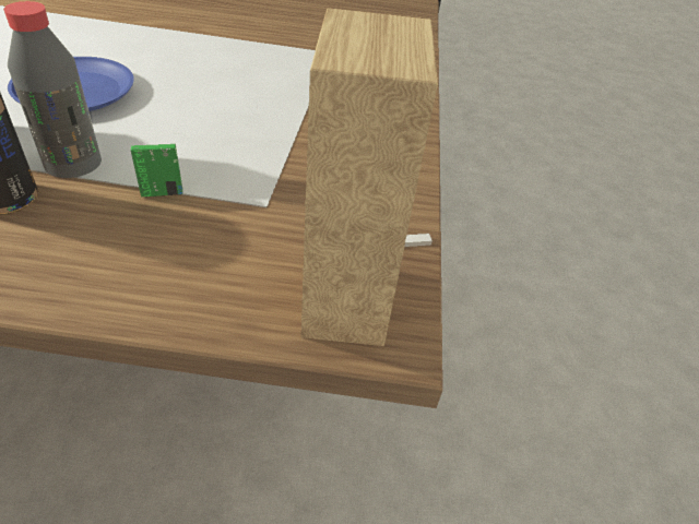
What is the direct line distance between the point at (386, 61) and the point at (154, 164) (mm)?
288
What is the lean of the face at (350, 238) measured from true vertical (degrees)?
0
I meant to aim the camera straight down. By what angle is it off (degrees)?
46
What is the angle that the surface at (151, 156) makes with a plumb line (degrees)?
0
